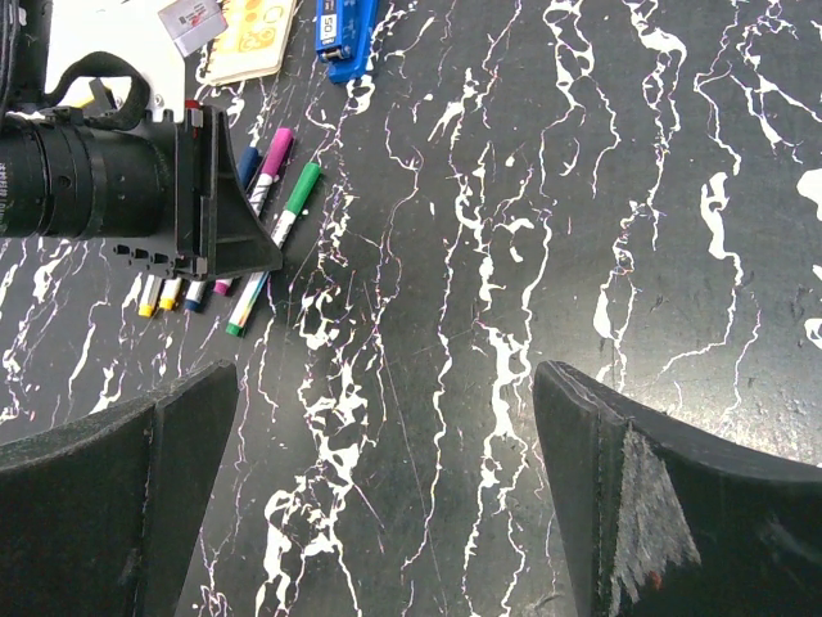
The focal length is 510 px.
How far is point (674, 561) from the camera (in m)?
0.07
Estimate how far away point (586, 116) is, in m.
0.32
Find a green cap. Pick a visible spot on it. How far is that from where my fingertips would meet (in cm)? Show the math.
Where the fingertips would meet: at (384, 370), depth ≈ 14.9 cm
Green cap: at (310, 174), depth ≈ 38.0 cm
Ahead = object depth - fingertip depth = 38.0 - 14.9 = 23.1 cm
Right of the fingertips ≈ -6.9 cm
Down from the fingertips ≈ -12.1 cm
Straight-line distance = √(ahead² + right² + down²) = √(23.1² + (-6.9)² + (-12.1)²) = 27.0 cm
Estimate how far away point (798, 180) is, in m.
0.27
